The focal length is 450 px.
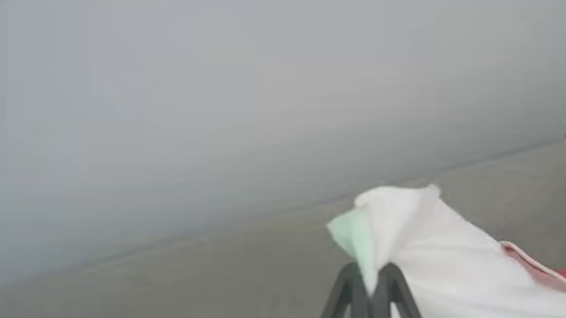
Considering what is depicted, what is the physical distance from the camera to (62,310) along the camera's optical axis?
36.3cm

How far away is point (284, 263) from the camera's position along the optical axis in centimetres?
37.2

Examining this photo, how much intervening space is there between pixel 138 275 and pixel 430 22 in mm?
344

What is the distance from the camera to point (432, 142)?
0.559 metres

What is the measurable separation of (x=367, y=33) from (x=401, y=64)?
59mm

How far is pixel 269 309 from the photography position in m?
0.346

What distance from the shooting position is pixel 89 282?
0.376 meters

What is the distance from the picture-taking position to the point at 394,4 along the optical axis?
0.401m

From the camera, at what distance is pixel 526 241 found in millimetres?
370

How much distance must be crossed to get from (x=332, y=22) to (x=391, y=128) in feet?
0.534

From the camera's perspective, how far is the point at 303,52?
0.417 m

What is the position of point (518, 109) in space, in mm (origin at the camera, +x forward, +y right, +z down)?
(554, 310, -69)

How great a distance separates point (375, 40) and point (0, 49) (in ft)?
0.951

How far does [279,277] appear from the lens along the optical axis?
0.363 meters

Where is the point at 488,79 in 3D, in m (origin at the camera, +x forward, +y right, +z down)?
(0.499, 0.239, -0.096)

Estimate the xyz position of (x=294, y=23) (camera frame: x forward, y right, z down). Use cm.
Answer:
(39.6, 1.0, -11.5)

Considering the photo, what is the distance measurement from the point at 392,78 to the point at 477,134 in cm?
19.2
